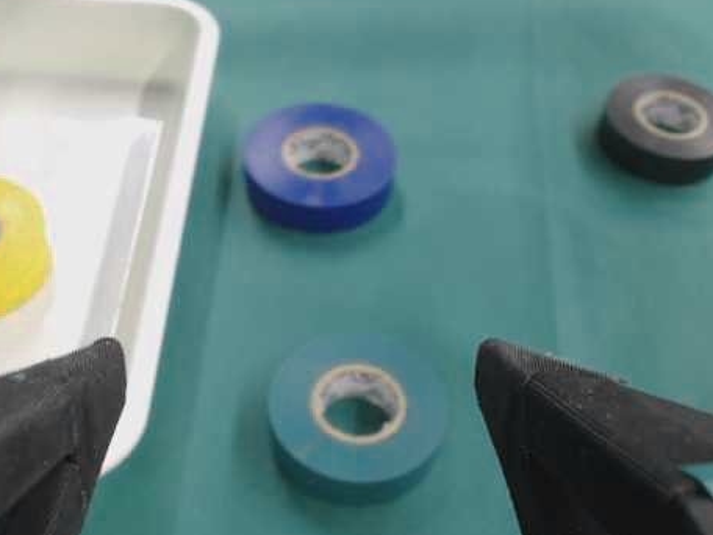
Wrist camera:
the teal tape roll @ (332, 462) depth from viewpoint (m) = 0.376
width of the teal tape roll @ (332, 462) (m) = 0.069
